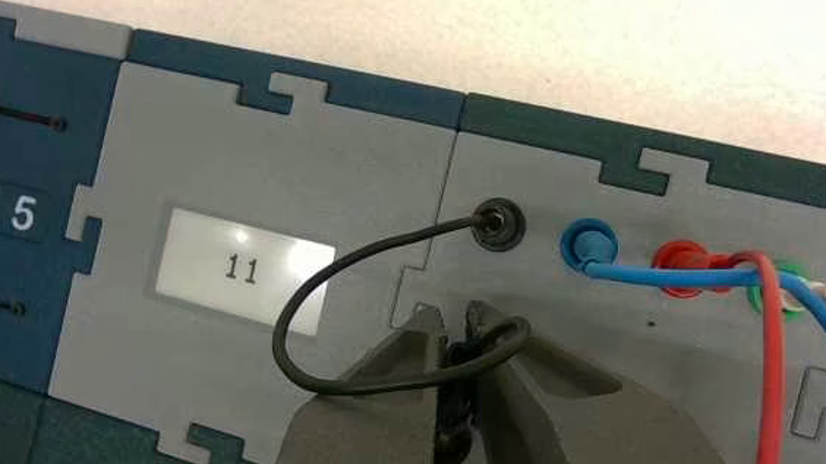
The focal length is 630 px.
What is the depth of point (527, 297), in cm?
16.0
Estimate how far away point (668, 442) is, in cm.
7.6
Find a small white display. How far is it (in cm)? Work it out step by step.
Position in the image: (235, 268)
Edges: (233, 313), (254, 227)
Span in pixels = sqrt((254 - 233)^2 + (313 - 227)^2) = 89 px
Actual span: about 2.5 cm
Distance from the camera = focal length * actual span / span in pixels = 630 * 2.5 / 89 = 17.7 cm
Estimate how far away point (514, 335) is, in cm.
11.5
